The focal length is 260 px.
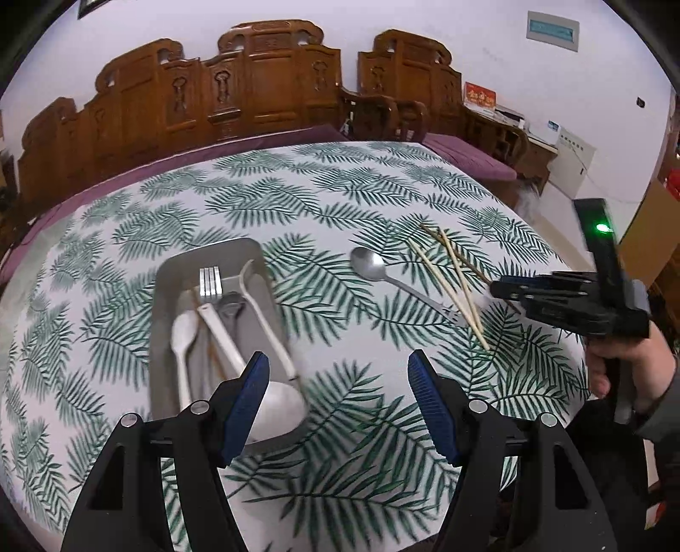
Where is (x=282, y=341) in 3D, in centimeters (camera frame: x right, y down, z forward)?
(-5.6, 5.2, 25.0)

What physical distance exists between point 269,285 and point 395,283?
0.148 m

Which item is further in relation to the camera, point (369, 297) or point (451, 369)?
point (369, 297)

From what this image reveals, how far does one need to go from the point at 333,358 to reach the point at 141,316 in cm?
24.1

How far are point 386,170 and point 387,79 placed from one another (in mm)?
1046

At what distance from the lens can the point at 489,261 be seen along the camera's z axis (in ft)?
1.168

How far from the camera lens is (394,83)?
1.097 meters

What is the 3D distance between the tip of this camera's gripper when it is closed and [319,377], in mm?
110

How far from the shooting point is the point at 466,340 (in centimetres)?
26.3

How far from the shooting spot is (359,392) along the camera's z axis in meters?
0.222

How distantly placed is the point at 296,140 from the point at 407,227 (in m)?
0.877

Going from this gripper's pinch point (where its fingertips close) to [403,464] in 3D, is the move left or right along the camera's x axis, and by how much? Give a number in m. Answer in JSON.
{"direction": "right", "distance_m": 0.054}

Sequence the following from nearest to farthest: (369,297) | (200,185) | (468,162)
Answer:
1. (369,297)
2. (200,185)
3. (468,162)

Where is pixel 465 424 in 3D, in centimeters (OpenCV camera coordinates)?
(4.1, 4.4, 7.0)

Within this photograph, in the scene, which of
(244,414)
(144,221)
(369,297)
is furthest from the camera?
(144,221)

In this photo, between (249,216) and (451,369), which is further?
(249,216)

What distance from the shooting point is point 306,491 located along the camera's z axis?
0.525 feet

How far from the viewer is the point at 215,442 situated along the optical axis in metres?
0.063

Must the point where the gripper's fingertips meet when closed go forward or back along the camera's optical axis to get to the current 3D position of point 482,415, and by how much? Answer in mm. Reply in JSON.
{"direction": "back", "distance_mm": 61}

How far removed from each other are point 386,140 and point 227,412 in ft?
3.021

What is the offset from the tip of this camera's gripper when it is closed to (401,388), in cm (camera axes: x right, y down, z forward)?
(5.7, 5.7, 9.5)

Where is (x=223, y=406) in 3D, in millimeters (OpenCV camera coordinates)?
(-40, 41, 77)

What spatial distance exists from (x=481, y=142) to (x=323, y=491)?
1.691 meters

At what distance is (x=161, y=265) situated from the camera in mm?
236

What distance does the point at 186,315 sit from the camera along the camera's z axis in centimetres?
24.5

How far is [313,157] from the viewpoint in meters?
0.577

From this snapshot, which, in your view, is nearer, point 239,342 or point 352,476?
point 352,476
